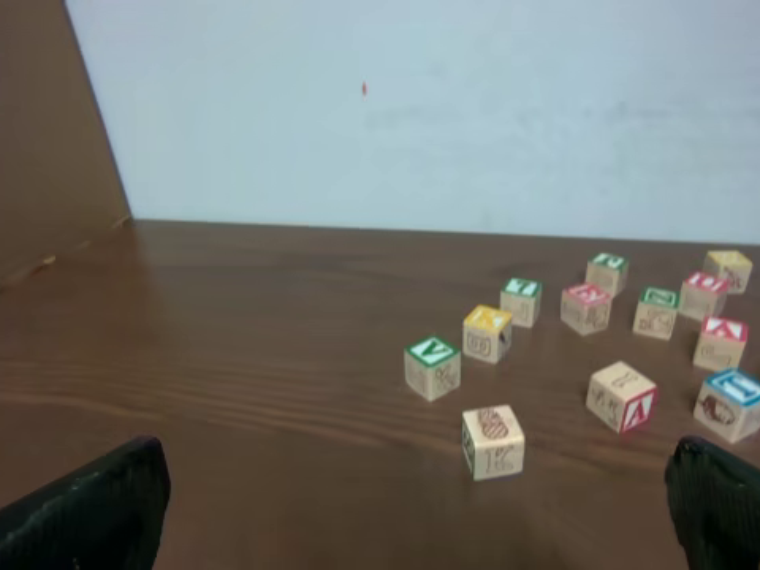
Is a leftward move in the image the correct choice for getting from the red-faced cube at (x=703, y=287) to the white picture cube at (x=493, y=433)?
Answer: yes
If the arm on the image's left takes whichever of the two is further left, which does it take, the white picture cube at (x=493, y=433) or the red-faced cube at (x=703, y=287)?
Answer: the white picture cube
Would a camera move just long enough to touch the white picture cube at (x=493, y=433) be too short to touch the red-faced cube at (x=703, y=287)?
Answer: yes
